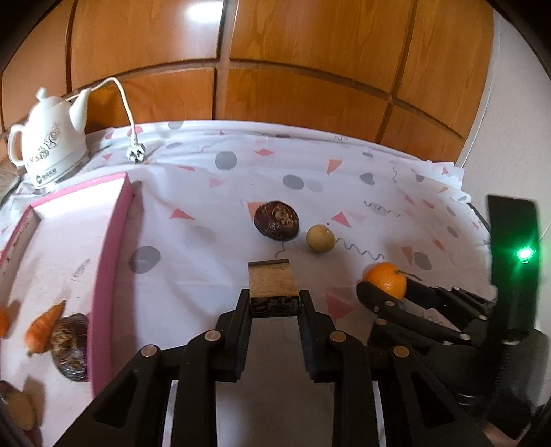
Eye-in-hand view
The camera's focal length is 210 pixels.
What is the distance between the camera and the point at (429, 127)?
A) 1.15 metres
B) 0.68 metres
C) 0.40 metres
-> C)
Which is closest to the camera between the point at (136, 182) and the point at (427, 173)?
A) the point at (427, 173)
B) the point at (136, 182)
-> B)
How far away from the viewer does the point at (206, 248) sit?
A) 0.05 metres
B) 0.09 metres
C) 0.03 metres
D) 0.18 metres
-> D)
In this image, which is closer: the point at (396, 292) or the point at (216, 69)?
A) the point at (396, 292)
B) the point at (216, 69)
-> A)
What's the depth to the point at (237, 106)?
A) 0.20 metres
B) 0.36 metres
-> B)
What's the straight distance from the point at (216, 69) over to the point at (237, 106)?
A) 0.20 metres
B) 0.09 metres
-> B)
